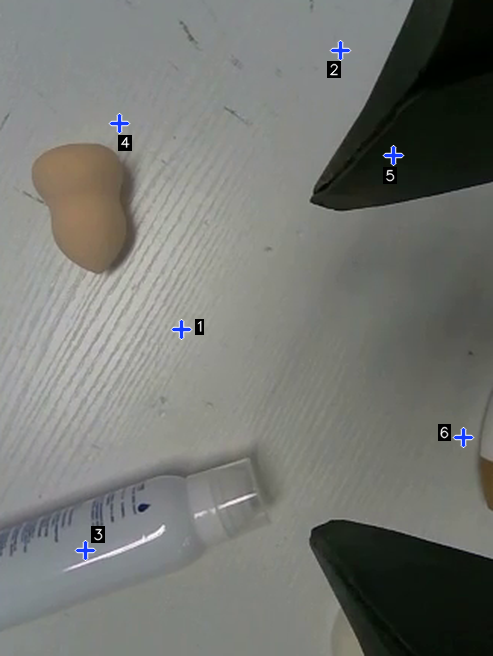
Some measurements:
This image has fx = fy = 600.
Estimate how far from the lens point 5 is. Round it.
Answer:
11 cm
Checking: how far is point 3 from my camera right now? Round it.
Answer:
26 cm
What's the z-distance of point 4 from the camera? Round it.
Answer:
28 cm
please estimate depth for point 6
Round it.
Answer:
30 cm
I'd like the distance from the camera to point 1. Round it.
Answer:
29 cm
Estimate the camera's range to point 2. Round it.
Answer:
28 cm
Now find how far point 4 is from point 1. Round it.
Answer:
10 cm
